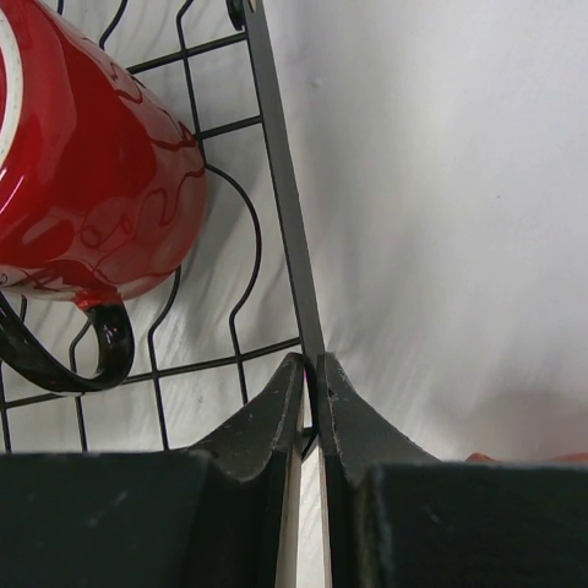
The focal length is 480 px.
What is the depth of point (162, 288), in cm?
21.7
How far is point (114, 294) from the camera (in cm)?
16.1
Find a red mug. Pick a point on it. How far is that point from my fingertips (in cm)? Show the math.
Where the fingertips would meet: pixel (311, 363), depth ≈ 14.9 cm
Red mug: pixel (69, 184), depth ≈ 12.0 cm
Ahead = object depth - fingertip depth = 12.0 - 14.9 = -2.9 cm
Right of the fingertips ≈ -6.0 cm
Down from the fingertips ≈ -4.9 cm
Distance = sqrt(ahead^2 + right^2 + down^2) = sqrt((-2.9)^2 + (-6.0)^2 + (-4.9)^2) = 8.3 cm
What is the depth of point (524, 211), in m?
0.193
